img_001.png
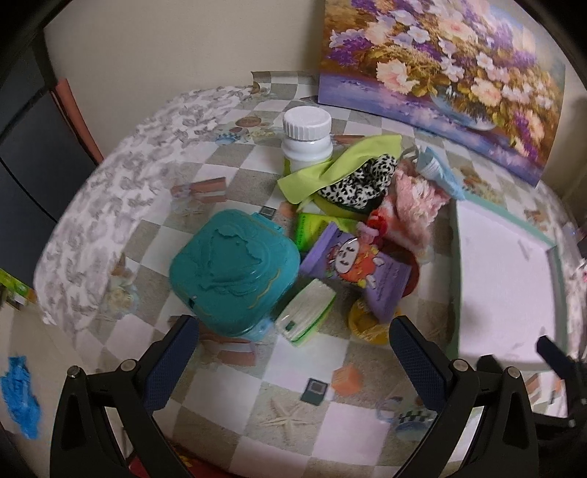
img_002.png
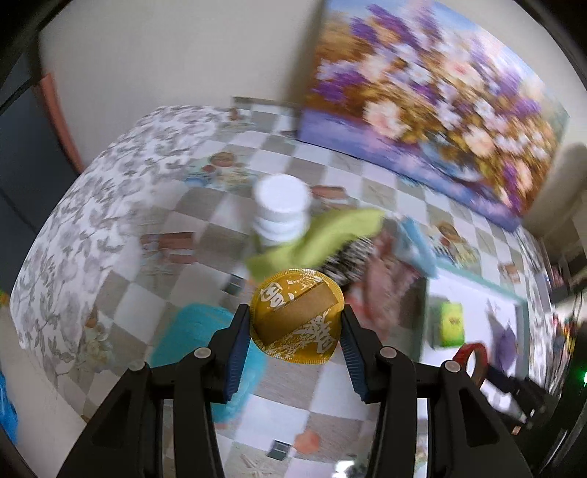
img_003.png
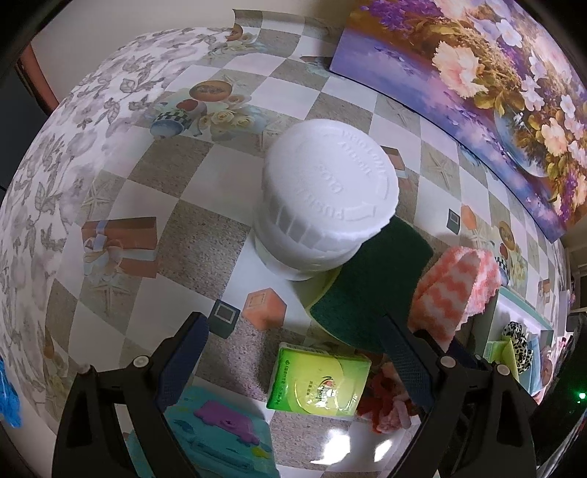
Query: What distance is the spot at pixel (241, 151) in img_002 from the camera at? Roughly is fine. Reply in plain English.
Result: About 38 centimetres from the camera.
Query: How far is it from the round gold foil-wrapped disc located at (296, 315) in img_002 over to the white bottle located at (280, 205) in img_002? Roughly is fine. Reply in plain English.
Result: About 12 centimetres apart.
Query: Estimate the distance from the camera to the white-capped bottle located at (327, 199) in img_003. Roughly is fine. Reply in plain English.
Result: The camera is 7 centimetres from the white-capped bottle located at (327, 199) in img_003.
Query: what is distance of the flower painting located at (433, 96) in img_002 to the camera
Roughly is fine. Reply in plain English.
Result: That's 27 centimetres.
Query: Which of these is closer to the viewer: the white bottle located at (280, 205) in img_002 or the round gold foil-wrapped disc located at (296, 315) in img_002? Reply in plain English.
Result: The round gold foil-wrapped disc sits closer.
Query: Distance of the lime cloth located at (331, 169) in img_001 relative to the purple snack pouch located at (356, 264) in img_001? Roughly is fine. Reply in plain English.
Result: Straight line: 10 centimetres.
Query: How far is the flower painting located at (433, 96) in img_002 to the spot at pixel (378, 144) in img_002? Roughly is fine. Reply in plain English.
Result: Looks like 15 centimetres.
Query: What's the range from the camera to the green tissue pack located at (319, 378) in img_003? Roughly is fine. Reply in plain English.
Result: Depth: 13 centimetres.
